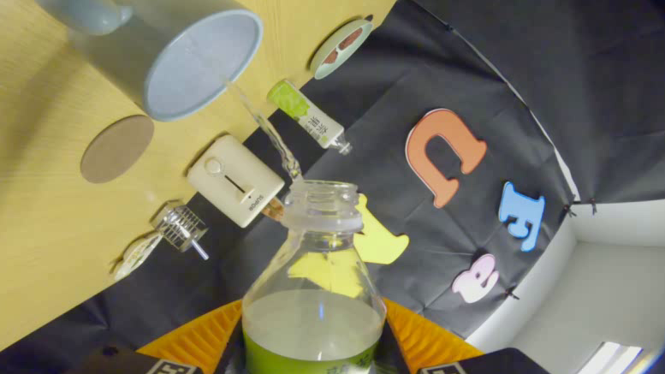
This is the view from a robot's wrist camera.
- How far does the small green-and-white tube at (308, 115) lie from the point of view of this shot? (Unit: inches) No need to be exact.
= 21
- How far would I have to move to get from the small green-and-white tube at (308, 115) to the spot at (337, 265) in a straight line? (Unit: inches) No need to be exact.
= 19
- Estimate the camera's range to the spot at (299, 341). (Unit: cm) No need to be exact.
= 9
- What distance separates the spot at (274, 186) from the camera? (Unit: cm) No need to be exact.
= 50
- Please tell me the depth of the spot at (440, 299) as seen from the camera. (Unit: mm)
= 939
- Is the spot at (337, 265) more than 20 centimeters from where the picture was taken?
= No.
